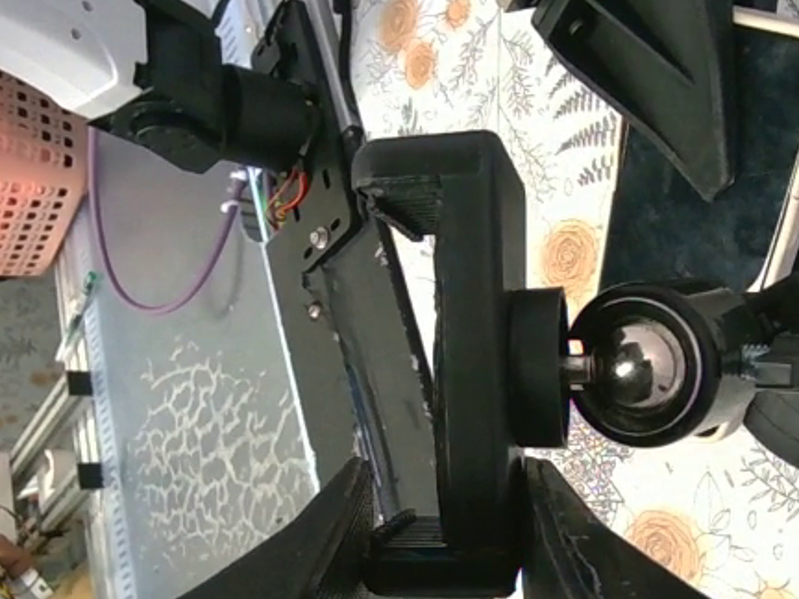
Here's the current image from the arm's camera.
Along the gripper's forward direction, how far do the fingertips have left to the cradle near [459, 202]? In millimeters, please.
19
Are the gripper and the cradle near [459, 202] aligned to within 20 mm? (yes/no)
no
